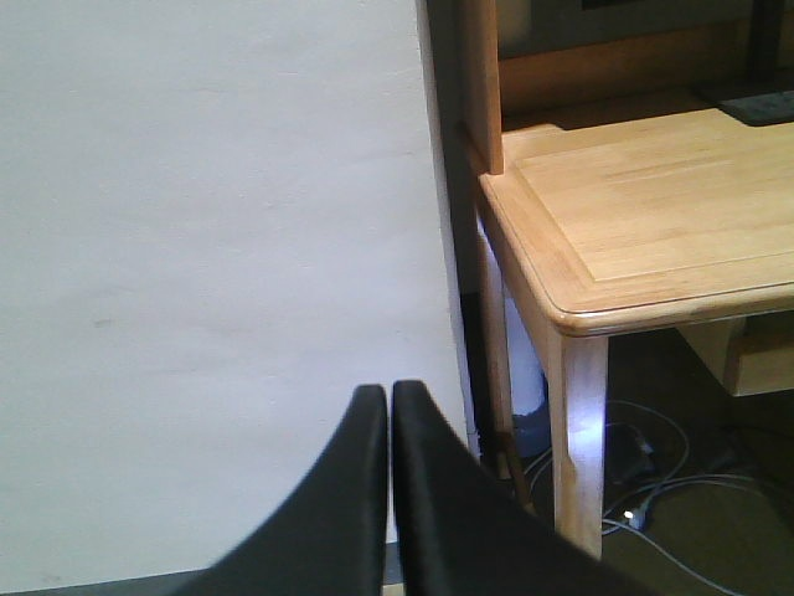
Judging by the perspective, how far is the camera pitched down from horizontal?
33°.
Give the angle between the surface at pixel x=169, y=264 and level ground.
90°.
